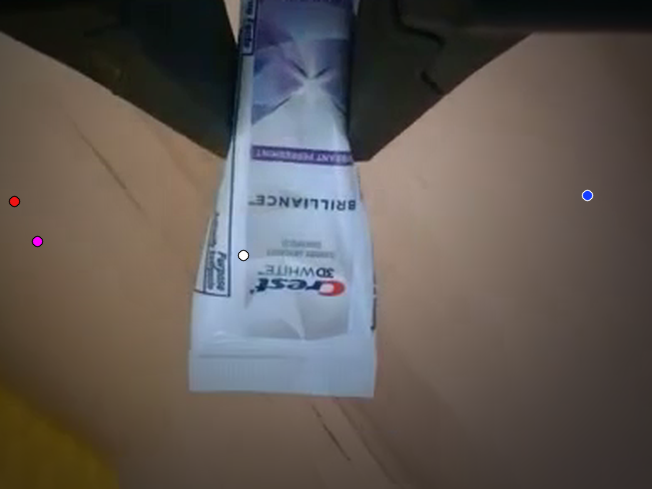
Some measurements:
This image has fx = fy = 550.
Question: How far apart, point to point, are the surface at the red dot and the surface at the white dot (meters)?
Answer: about 0.077m

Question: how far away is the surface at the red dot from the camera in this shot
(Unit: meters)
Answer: about 0.133m

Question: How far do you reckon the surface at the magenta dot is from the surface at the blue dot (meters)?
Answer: about 0.155m

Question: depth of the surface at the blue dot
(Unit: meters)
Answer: about 0.163m

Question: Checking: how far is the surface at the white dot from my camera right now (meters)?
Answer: about 0.090m

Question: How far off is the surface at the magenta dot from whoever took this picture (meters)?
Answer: about 0.135m

